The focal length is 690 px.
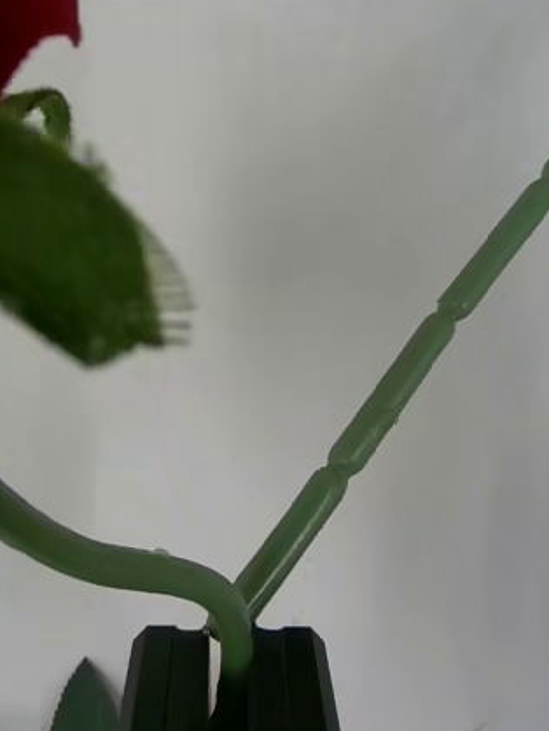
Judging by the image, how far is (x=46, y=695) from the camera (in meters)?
0.28

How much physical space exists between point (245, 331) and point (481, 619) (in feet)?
0.43

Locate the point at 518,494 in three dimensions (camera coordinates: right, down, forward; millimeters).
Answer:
(80, 42, 234)

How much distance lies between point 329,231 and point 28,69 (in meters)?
0.11

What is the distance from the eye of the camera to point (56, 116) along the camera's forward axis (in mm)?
207

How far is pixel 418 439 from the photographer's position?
23.1 cm

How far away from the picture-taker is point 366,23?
19.1 cm

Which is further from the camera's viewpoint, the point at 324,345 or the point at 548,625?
the point at 548,625

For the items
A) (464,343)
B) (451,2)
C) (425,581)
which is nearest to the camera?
(451,2)

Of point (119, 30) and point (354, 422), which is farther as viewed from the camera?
point (354, 422)

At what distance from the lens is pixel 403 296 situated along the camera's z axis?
0.709ft

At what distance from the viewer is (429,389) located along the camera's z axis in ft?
0.74

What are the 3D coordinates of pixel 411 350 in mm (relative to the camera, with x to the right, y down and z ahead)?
(43, -5, 221)

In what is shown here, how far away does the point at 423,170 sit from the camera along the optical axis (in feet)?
0.67

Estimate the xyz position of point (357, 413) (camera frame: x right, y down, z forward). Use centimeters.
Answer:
(2.7, 1.5, 22.9)

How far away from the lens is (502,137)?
199 mm

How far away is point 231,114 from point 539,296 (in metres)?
0.11

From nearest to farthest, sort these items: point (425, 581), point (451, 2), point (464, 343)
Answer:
1. point (451, 2)
2. point (464, 343)
3. point (425, 581)

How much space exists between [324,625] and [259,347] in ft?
0.35

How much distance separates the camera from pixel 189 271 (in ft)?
0.72

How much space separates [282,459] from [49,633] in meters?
0.12

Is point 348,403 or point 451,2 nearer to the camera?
point 451,2

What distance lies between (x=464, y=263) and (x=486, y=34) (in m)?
0.07
